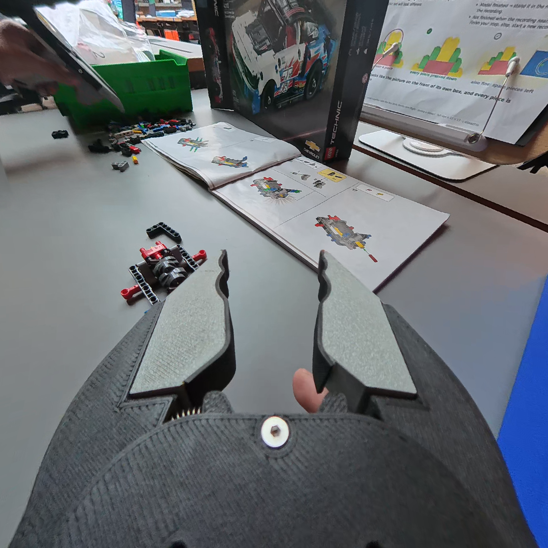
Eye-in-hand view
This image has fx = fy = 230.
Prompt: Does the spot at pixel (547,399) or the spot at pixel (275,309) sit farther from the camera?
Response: The spot at pixel (275,309), I'd say.

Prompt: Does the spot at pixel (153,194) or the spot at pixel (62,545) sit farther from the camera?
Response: The spot at pixel (153,194), I'd say.

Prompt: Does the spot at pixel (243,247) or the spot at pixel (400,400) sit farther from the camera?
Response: The spot at pixel (243,247), I'd say.

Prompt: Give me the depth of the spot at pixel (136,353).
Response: 0.071 metres, roughly.

